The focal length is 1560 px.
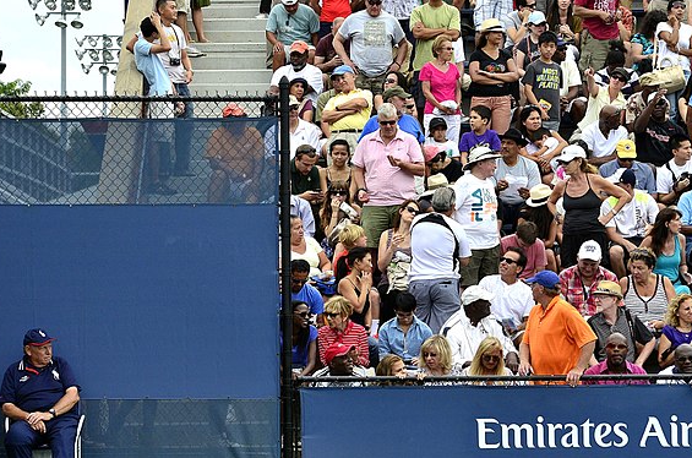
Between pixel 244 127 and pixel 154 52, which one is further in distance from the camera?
pixel 154 52

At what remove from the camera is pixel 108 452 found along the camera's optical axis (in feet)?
35.6

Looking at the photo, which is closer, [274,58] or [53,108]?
[53,108]

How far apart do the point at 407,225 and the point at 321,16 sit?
192 inches

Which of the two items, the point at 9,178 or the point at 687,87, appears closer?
the point at 9,178

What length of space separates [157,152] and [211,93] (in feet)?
20.7

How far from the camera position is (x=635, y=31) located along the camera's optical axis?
1881 cm

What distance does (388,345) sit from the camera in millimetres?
12536

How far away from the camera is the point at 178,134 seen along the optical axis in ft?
36.1

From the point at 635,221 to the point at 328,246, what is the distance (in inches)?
115

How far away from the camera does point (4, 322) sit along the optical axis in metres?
10.9

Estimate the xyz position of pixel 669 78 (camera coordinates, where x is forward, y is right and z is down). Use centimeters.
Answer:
(1683, 349, -162)

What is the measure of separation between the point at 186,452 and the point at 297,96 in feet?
20.9

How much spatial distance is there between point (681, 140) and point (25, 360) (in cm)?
784

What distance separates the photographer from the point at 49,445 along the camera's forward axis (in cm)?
1056

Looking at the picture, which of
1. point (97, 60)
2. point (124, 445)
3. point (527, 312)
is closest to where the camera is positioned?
point (124, 445)

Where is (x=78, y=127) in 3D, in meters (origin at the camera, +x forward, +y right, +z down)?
(11.05, -1.89, -0.71)

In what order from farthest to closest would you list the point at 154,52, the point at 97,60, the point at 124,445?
the point at 97,60 → the point at 154,52 → the point at 124,445

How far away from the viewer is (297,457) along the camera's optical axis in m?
11.0

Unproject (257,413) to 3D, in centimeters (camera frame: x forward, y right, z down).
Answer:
(1090, -61, 128)

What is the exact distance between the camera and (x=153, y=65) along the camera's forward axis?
623 inches

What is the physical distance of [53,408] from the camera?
34.7 ft

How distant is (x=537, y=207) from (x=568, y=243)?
20.0 inches
